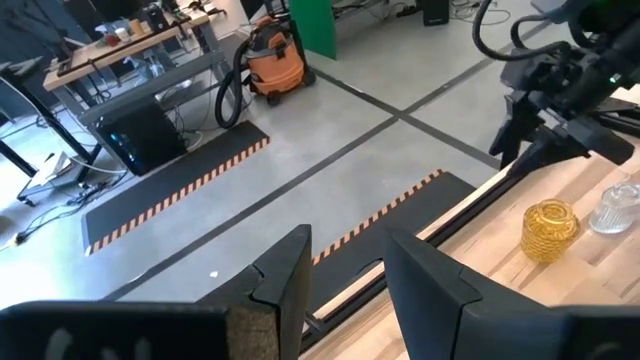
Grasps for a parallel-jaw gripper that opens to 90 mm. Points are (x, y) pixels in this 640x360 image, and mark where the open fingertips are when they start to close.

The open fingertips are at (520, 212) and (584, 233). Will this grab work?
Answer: Yes

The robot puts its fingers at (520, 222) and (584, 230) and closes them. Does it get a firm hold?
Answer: Yes

